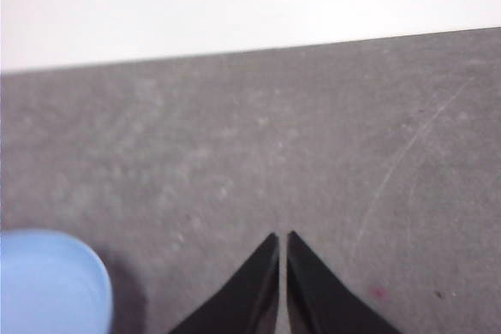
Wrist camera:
Q: How would the gripper need to translate, in its own coordinates, for its tips to touch the blue plate seen at <47, 292>?
A) 17.0 cm to the left, 12.4 cm down, 12.2 cm forward
B) 17.0 cm to the right, 12.4 cm down, 12.2 cm forward
C) 17.0 cm to the left, 12.4 cm up, 12.2 cm forward
D) 17.0 cm to the right, 12.4 cm up, 12.2 cm forward
A: A
